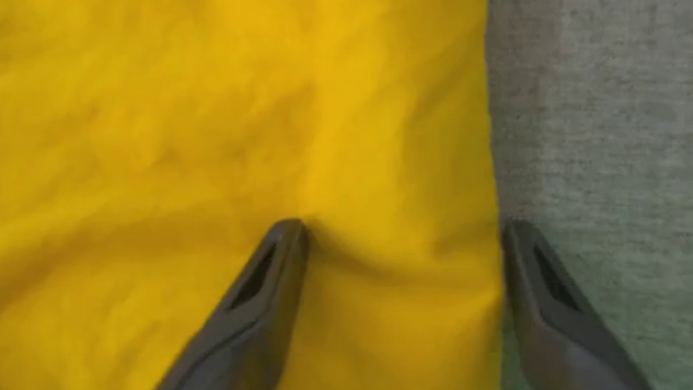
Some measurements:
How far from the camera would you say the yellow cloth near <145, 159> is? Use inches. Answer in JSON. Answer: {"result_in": 4.6}
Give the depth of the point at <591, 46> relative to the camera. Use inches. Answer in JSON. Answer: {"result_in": 4.0}
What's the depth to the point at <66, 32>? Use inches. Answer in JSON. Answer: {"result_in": 4.8}
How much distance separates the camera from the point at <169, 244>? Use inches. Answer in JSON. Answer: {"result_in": 4.6}
